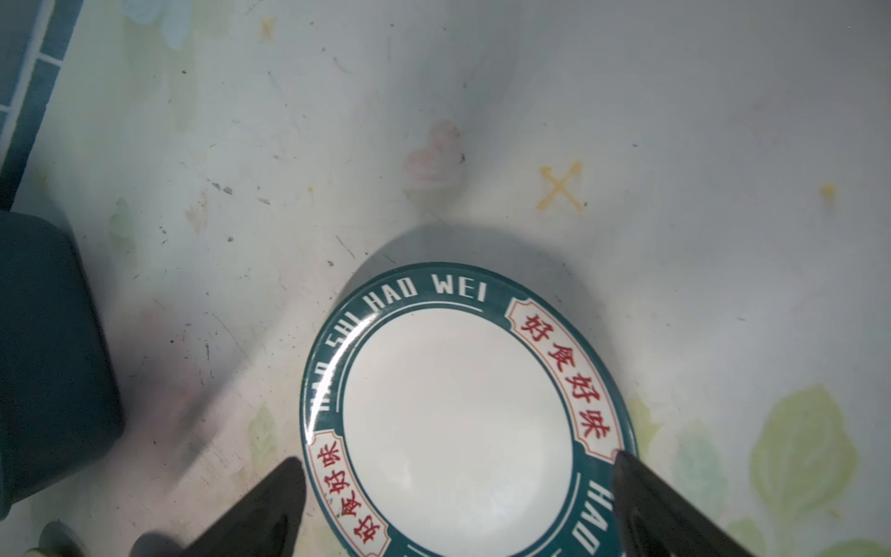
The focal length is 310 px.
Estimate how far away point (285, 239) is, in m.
0.21
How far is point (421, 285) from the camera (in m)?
0.16
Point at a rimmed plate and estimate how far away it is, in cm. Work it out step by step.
Position in the image: (465, 424)
Opposite edges: (300, 409), (625, 409)
Size in pixels = 625 - 300 = 325 px
Real size ≈ 17.6 cm
Depth = focal length · real size / size in pixels = 310 · 17.6 / 325 = 16.8 cm
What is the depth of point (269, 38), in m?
0.20
